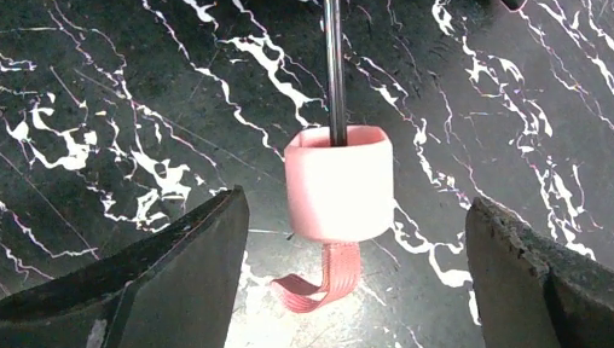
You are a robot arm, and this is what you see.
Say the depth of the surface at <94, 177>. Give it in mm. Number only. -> 302
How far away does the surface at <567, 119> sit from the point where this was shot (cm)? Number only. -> 43.8
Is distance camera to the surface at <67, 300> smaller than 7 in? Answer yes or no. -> Yes
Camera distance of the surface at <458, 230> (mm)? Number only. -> 377
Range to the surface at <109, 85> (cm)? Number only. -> 31.4
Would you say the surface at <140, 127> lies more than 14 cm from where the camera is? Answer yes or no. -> Yes
